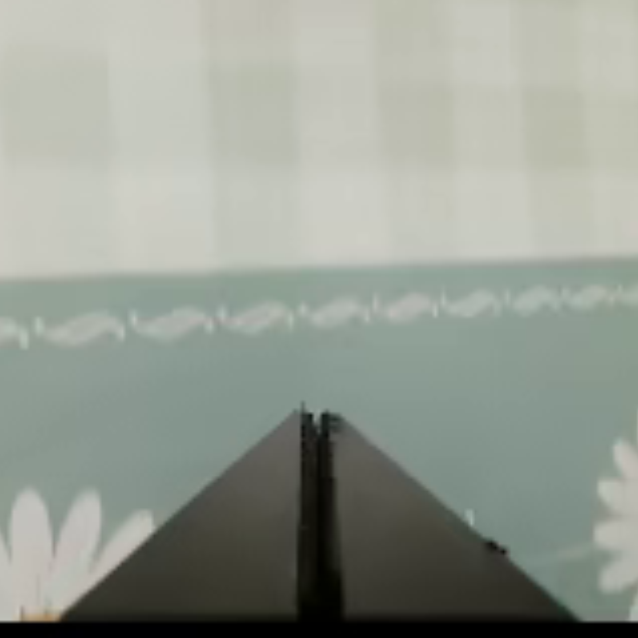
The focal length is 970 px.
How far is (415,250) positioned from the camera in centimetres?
41.5

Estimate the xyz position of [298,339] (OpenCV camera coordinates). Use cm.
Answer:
(-0.8, 0.8, 38.6)

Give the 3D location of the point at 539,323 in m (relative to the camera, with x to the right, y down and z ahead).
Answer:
(0.102, 0.002, 0.444)

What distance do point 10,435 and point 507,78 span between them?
0.882ft

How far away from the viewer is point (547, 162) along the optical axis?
1.482ft

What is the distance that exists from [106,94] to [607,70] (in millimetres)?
255

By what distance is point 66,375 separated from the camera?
34.2 cm

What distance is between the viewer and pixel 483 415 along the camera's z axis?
42.5cm

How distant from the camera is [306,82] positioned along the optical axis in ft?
1.289

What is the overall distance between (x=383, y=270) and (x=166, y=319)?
3.85 inches

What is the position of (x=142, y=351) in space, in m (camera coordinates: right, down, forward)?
(-0.065, 0.012, 0.356)

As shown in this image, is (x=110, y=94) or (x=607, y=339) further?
(x=607, y=339)

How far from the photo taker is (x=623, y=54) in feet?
1.570

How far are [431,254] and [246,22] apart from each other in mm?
125

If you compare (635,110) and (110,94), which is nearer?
(110,94)

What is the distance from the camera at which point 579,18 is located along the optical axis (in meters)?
0.465

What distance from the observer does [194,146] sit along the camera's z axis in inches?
14.54

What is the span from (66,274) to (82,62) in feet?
0.256

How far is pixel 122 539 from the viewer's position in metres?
0.348

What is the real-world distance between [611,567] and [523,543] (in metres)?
0.054
